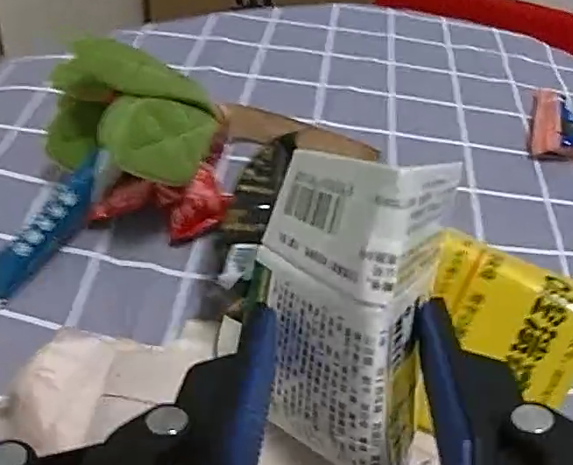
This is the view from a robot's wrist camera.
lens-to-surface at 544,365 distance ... 138 mm.
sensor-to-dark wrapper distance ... 183 mm.
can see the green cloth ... Yes.
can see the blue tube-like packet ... Yes.
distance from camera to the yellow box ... 138 mm.
